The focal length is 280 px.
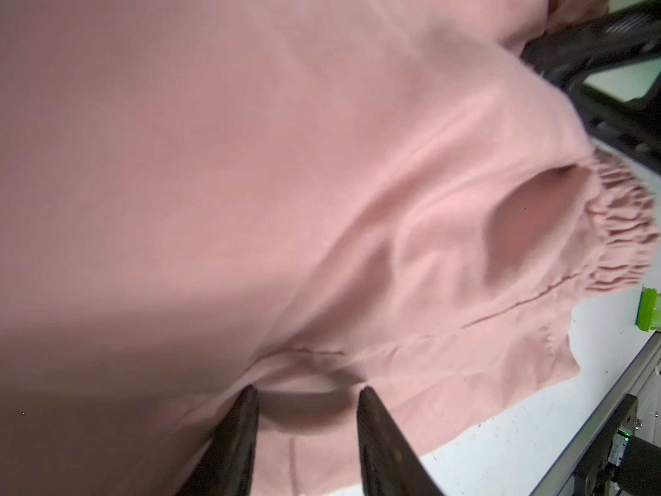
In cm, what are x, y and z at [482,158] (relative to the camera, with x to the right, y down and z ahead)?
(4.6, -2.6, 8.9)

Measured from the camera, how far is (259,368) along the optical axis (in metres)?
0.10

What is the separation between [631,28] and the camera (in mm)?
99

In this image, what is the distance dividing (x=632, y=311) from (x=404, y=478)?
52.5 cm

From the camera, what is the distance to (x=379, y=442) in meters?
0.07

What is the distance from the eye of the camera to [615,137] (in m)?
0.11

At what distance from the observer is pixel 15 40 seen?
2.29 inches

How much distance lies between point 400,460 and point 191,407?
0.06 metres

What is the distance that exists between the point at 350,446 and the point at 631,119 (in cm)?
16.0

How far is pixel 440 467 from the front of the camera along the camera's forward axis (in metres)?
0.18

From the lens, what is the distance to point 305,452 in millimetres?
120

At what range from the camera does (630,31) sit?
0.10m

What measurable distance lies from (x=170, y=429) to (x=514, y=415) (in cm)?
25.5

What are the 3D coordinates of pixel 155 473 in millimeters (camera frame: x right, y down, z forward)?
(-54, 65, 82)

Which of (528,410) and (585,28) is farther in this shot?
(528,410)

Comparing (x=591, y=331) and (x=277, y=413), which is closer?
(x=277, y=413)

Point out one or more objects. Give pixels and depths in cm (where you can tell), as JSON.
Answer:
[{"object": "gathered waistband", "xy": [619, 232]}, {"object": "white table", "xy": [512, 438], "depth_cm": 23.9}, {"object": "pink shorts", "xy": [298, 193]}]

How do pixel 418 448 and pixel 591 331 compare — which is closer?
pixel 418 448
